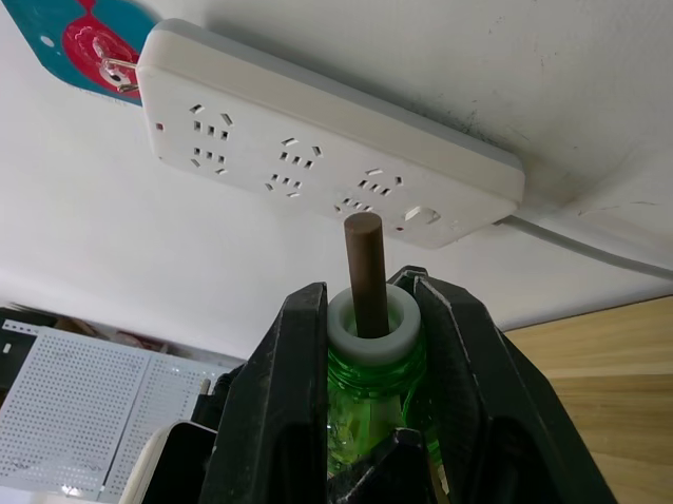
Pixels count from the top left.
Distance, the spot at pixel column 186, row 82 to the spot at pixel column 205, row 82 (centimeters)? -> approx. 0.7 cm
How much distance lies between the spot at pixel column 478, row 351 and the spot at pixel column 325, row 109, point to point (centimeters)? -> approx. 11.7 cm
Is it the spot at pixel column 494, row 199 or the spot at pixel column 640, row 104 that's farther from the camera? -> the spot at pixel column 494, row 199
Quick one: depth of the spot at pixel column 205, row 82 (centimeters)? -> approx. 14.4 cm
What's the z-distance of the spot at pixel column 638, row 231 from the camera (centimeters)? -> approx. 22.4 cm
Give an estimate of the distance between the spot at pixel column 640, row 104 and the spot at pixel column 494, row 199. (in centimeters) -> approx. 6.0 cm
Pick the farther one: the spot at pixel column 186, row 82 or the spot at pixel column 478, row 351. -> the spot at pixel column 186, row 82
